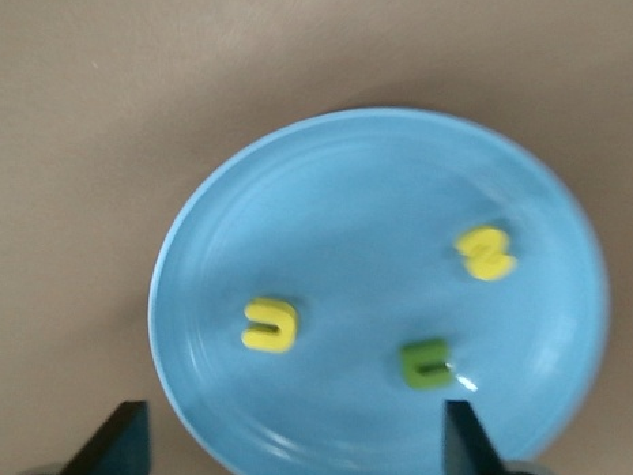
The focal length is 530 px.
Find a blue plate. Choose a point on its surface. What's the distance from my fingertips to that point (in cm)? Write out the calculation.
Where the fingertips would meet: at (297, 414), depth ≈ 16.4 cm
Blue plate: at (341, 183), depth ≈ 23.0 cm
Forward = object depth - fingertip depth = 23.0 - 16.4 = 6.6 cm
Right of the fingertips ≈ 1.5 cm
Down from the fingertips ≈ -7.6 cm
Total distance = √(forward² + right² + down²) = √(6.6² + 1.5² + (-7.6)²) = 10.2 cm
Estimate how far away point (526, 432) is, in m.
0.25
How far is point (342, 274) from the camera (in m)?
0.24
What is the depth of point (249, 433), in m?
0.26
